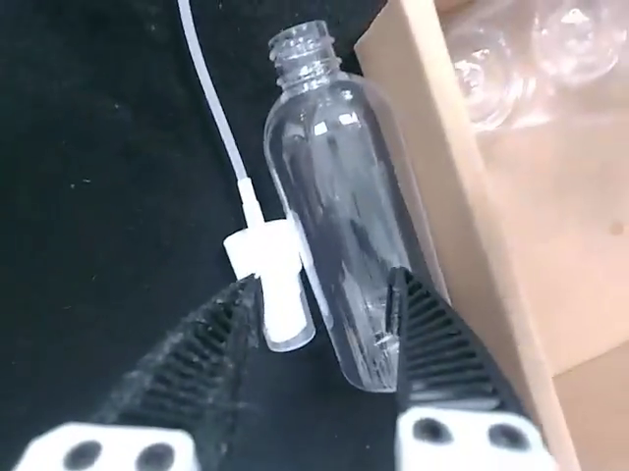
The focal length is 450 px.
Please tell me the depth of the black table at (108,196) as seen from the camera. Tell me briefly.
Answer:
Around 5.8 inches.
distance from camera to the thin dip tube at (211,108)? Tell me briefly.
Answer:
Roughly 5.8 inches.
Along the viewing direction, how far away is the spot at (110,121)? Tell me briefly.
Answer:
About 5.6 inches.
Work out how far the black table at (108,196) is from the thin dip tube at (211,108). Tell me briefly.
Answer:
About 1.8 inches apart.
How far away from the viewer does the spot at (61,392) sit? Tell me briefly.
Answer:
Roughly 6.2 inches from the viewpoint.
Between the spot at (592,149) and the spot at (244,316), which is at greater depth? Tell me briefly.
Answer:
It would be the spot at (592,149).
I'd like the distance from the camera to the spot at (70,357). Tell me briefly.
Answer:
The camera is 6.1 inches from the spot at (70,357).
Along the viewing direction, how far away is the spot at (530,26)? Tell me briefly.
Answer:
The camera is 6.1 inches from the spot at (530,26).
